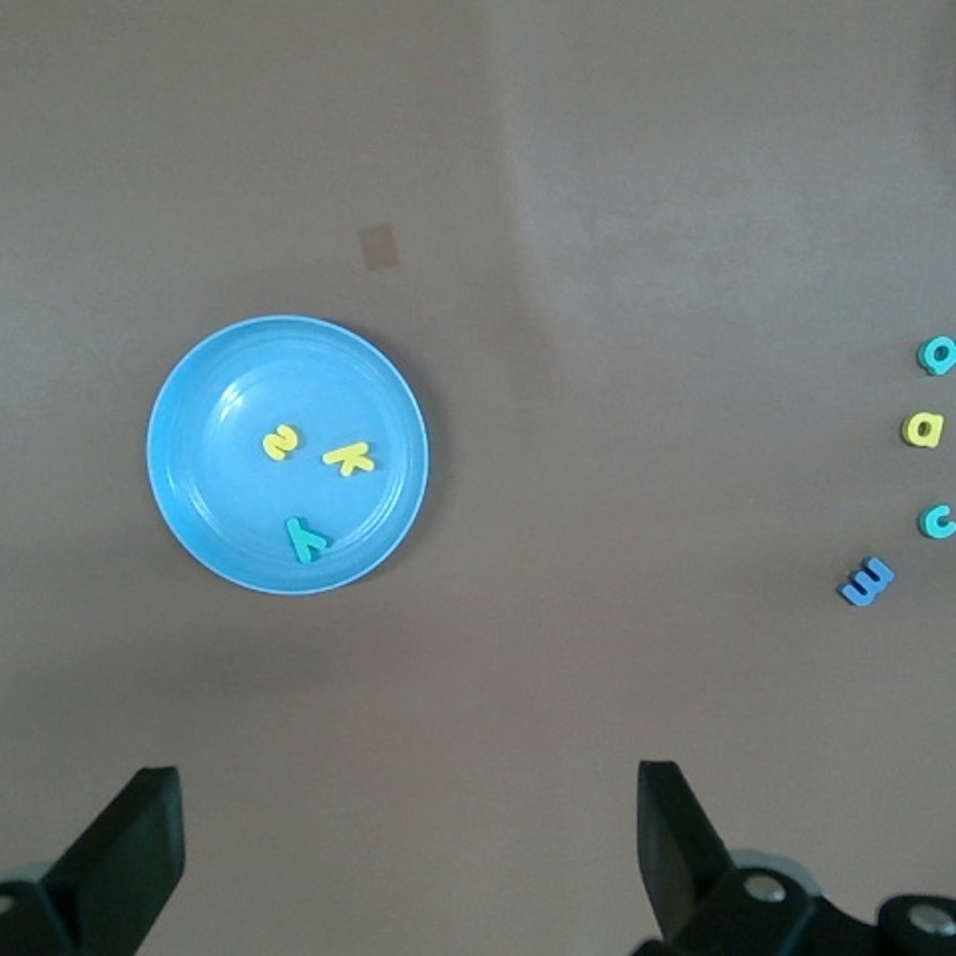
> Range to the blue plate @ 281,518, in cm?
Roughly 56.8 cm.
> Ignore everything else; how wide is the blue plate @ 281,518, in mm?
Roughly 196 mm.
